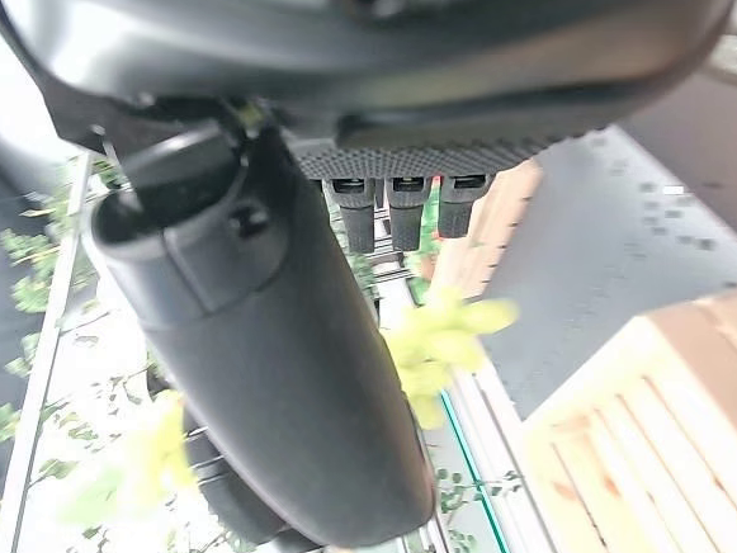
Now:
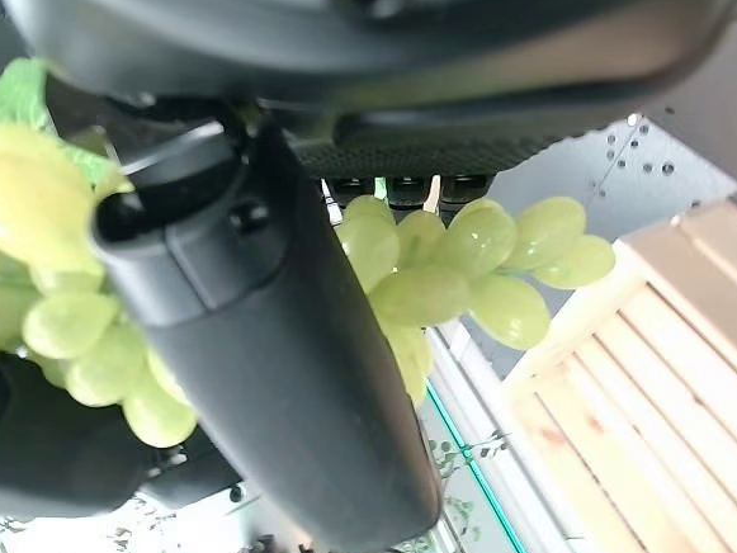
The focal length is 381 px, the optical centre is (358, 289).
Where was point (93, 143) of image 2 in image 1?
on the gripper
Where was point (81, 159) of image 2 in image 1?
hidden
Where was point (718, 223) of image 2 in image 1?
out of view
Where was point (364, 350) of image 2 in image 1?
on the gripper
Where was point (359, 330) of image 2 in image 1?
on the gripper
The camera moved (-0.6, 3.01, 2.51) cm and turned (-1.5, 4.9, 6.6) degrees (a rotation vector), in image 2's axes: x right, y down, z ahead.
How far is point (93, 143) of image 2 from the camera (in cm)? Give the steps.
Match in image 1: it moves with the camera, so can't triangulate
Depth ≈ 5.5 cm
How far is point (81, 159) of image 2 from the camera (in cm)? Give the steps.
Match in image 1: hidden, so can't triangulate
Depth ≈ 10.9 cm
